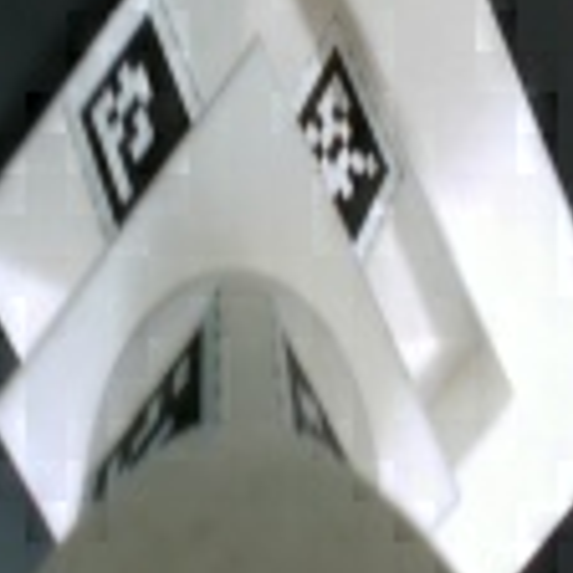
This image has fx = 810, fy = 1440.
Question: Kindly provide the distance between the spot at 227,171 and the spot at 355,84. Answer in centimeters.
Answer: ~5.9 cm

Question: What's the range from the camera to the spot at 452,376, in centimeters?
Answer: ~19.3 cm

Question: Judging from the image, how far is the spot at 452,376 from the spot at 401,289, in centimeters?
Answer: ~1.8 cm

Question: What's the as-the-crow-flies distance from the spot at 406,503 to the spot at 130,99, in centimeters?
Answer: ~7.7 cm

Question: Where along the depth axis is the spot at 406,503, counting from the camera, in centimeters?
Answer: ~14.1 cm

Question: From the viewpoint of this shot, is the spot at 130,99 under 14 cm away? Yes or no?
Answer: no

